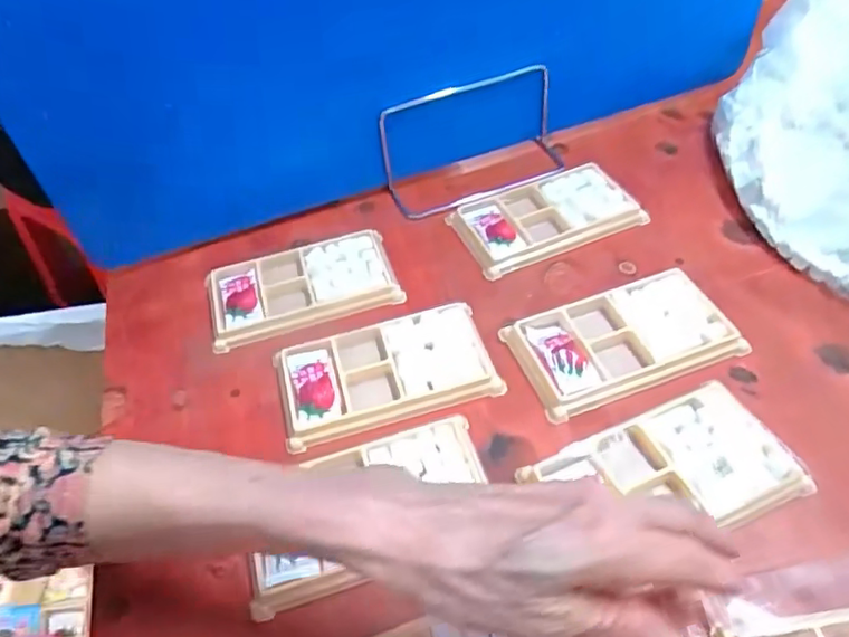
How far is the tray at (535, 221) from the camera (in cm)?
50.9
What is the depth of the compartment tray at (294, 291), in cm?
47.7
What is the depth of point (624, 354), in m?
0.415
